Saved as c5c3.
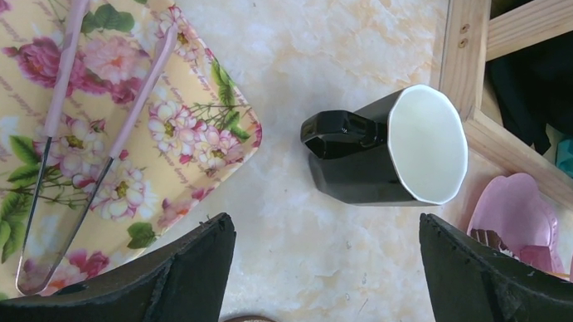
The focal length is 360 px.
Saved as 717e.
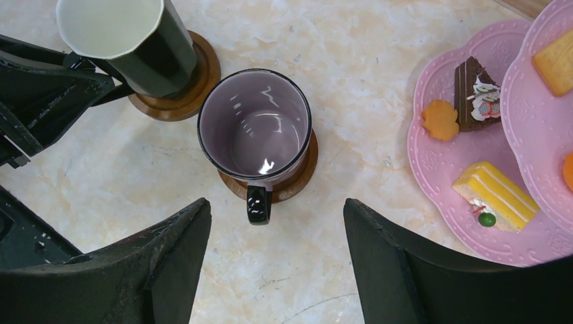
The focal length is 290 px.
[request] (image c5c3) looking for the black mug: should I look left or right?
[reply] Right
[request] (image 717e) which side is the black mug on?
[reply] Left
